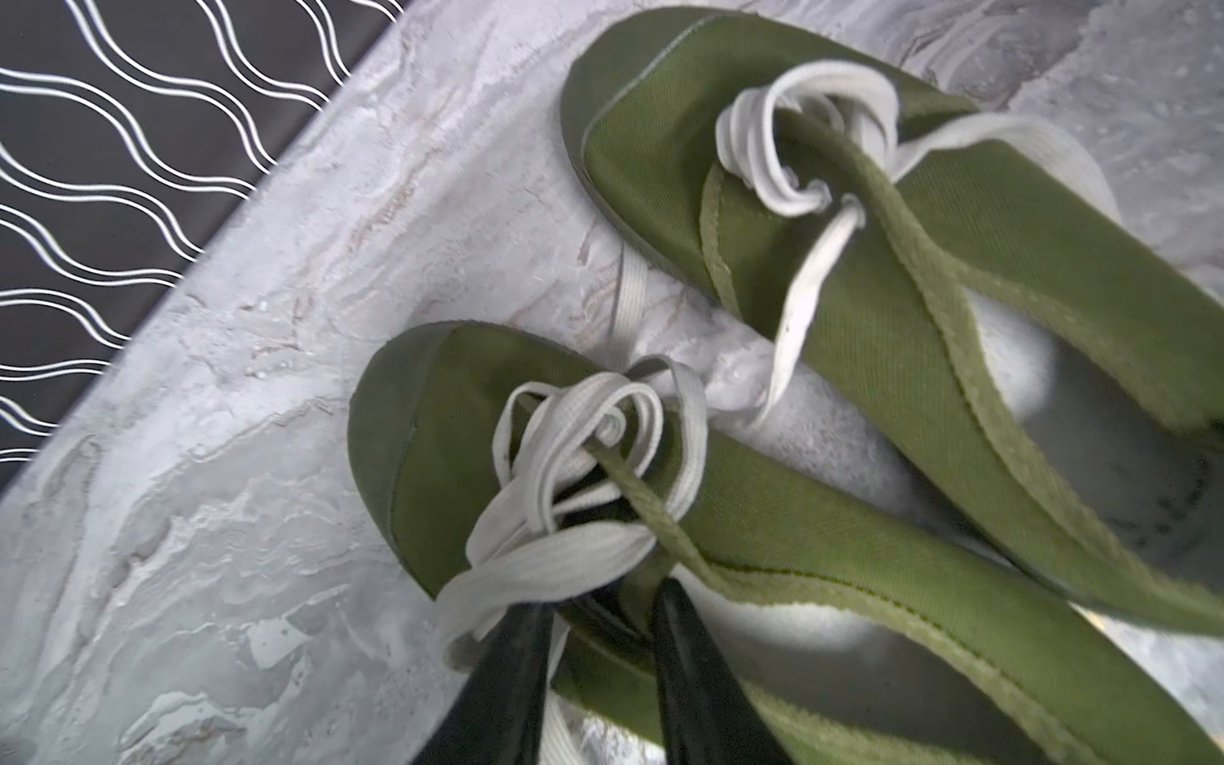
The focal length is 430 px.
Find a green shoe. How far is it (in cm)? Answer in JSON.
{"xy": [983, 245], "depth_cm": 11.5}
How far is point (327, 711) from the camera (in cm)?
19.0
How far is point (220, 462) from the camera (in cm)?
23.8
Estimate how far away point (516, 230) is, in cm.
21.2
